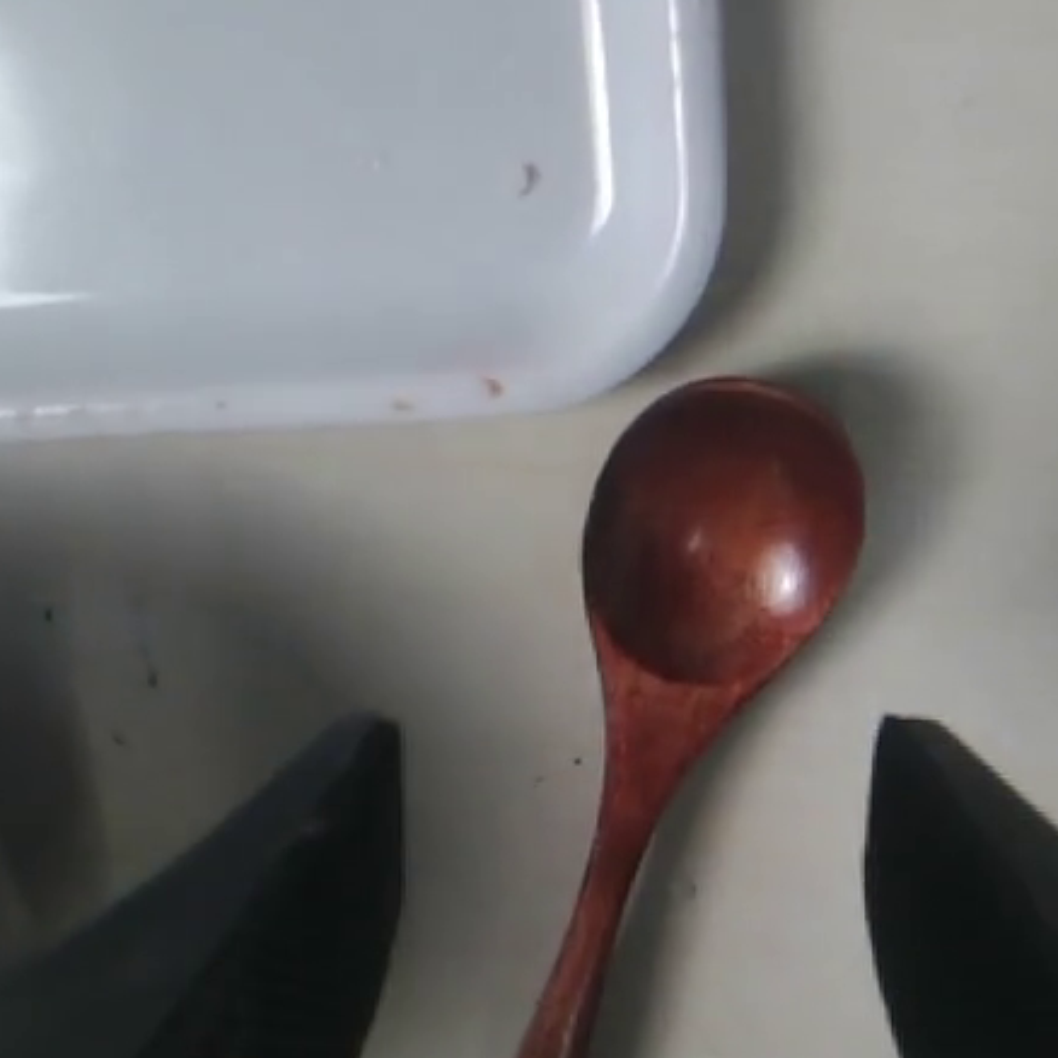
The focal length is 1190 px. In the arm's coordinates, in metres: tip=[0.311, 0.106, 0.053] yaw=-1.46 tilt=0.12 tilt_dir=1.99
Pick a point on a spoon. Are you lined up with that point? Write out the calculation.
Spoon: at (728, 503)
Where the gripper would land: (679, 580)
Gap right in the image ≈ 0.006 m
Gap up in the image ≈ 0.011 m
Image right, in the arm's axes = (cos(yaw), sin(yaw)) = (cos(-1.46), sin(-1.46)) = (0.111, -0.994)
Image up, in the arm's axes = (-sin(yaw), cos(yaw)) = (0.994, 0.111)
Move = gap right * image right + gap up * image up = 0.006 * (0.111, -0.994) + 0.011 * (0.994, 0.111) = (0.012, -0.005) m
New position = tip + move = (0.311, 0.106) + (0.012, -0.005) = (0.323, 0.101) m
Distance to move = sqrt(0.012^2 + (-0.005)^2) = 0.013 m
Lined up (within 0.02 m)? 0.013 < 0.02, so yes
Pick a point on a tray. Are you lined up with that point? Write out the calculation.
Tray: at (196, 189)
Where the gripper would land: (679, 580)
Gap right in the image ≈ -0.074 m
Gap up in the image ≈ 0.047 m
Image right, in the arm's axes = (cos(yaw), sin(yaw)) = (cos(-1.46), sin(-1.46)) = (0.111, -0.994)
Image up, in the arm's axes = (-sin(yaw), cos(yaw)) = (0.994, 0.111)
Move = gap right * image right + gap up * image up = -0.074 * (0.111, -0.994) + 0.047 * (0.994, 0.111) = (0.039, 0.079) m
New position = tip + move = (0.311, 0.106) + (0.039, 0.079) = (0.350, 0.185) m
Distance to move = sqrt(0.039^2 + 0.079^2) = 0.088 m
Lined up (within 0.02 m)? 0.088 >= 0.02, so no
